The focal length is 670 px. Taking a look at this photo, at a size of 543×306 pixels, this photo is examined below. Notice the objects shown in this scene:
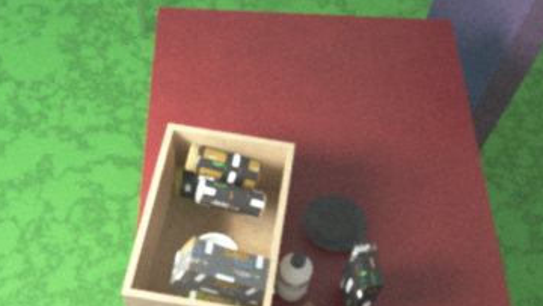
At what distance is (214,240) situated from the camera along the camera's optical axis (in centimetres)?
132.9

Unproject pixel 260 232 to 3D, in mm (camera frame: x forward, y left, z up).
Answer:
(1435, 25, -172)

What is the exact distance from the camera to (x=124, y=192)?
2286 millimetres

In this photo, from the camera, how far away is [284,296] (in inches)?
52.98

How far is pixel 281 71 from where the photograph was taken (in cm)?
170.7

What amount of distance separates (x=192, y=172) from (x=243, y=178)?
4.64 inches

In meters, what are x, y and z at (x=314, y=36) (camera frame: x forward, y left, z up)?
(1.785, -0.111, 0.302)

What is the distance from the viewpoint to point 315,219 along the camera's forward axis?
1.463m

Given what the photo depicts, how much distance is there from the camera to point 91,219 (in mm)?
2215

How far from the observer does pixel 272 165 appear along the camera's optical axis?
4.670 feet

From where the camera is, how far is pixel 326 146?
5.200 feet

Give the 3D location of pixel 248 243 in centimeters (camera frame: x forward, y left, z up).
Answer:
(141.8, 5.0, -19.3)

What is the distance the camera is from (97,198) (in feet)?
7.427
